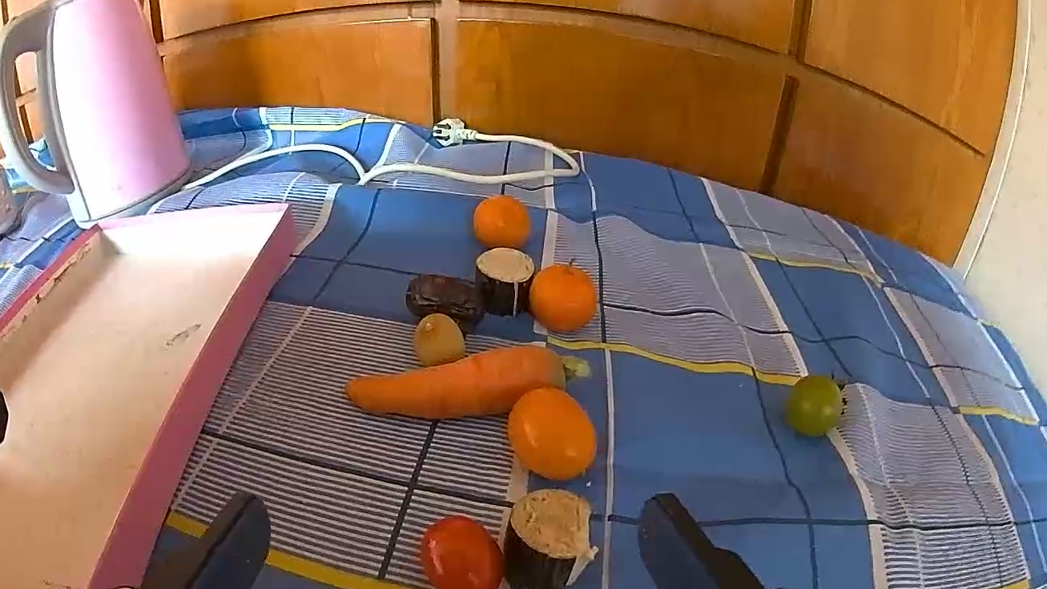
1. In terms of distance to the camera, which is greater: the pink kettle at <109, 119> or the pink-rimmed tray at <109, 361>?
the pink kettle
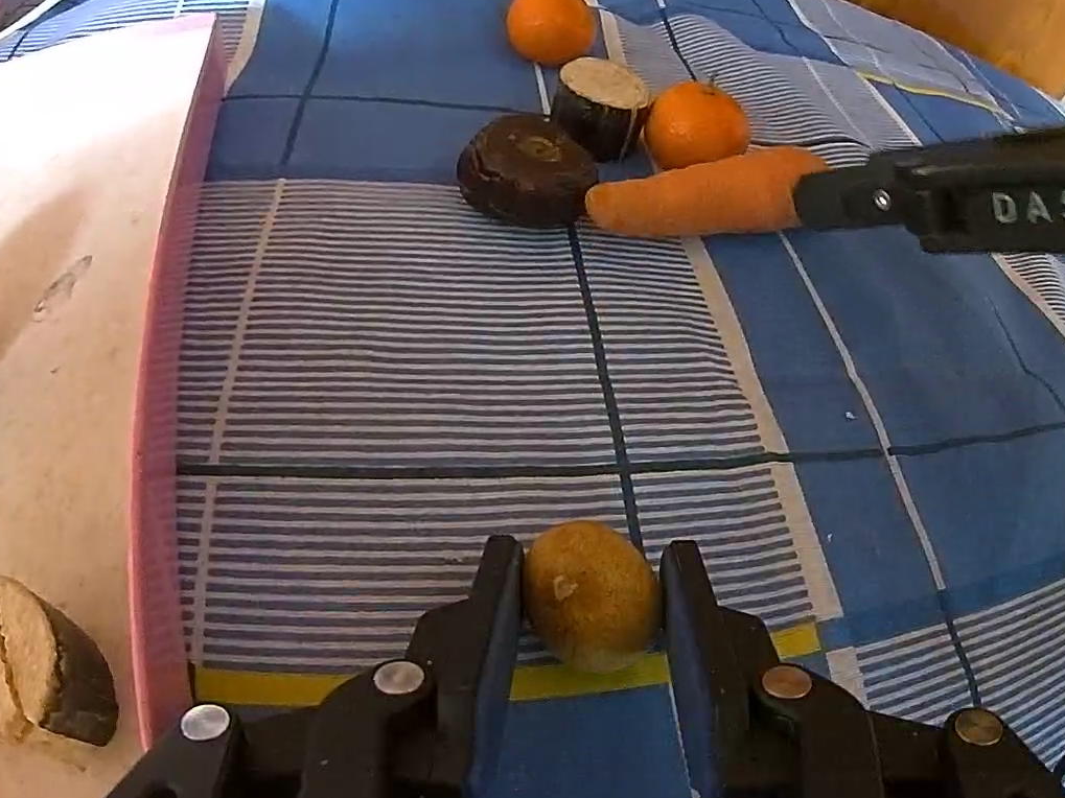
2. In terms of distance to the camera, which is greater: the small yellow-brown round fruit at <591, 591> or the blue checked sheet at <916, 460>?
the blue checked sheet
